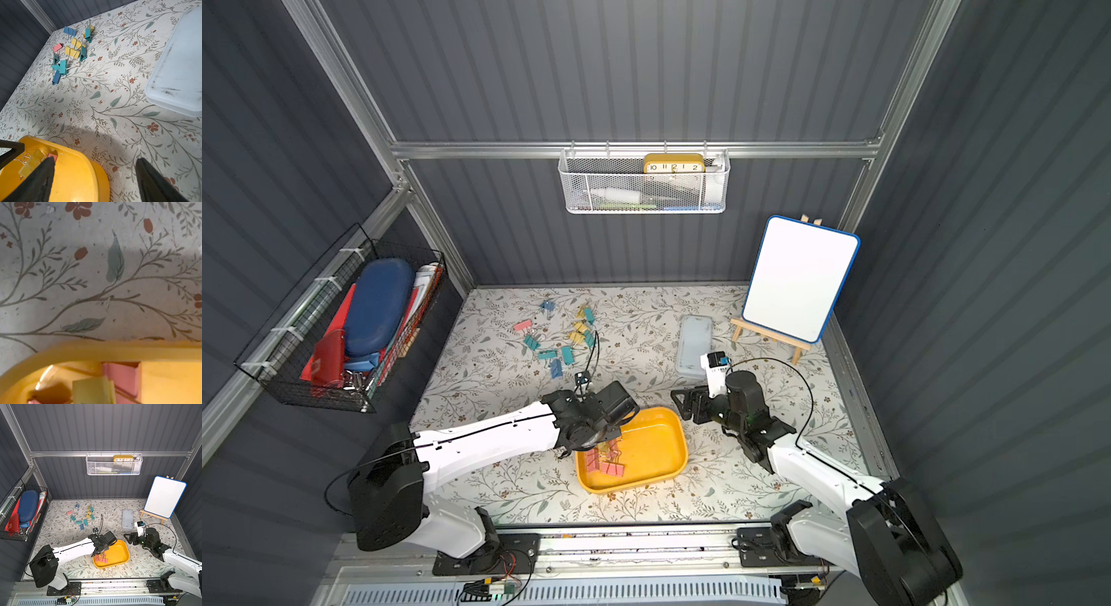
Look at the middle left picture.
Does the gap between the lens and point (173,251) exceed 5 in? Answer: yes
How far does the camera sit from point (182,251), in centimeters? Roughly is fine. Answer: About 17 cm.
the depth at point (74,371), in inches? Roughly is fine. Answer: Looks like 7 in.
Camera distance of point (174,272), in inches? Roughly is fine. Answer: That's 7 in.
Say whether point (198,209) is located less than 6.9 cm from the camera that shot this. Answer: no
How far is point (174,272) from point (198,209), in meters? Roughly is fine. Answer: I'd say 0.04 m.
